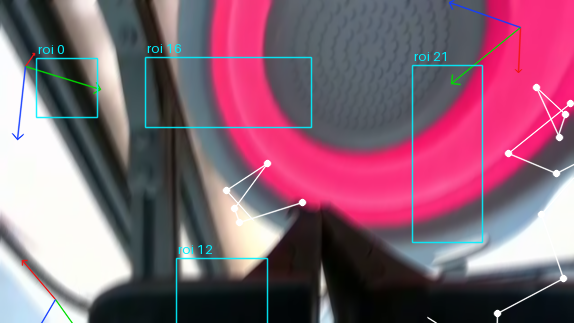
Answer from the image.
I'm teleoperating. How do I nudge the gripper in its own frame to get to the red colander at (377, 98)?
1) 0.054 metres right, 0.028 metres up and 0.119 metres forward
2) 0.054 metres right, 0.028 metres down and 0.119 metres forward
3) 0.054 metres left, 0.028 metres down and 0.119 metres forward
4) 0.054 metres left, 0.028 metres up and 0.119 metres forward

1

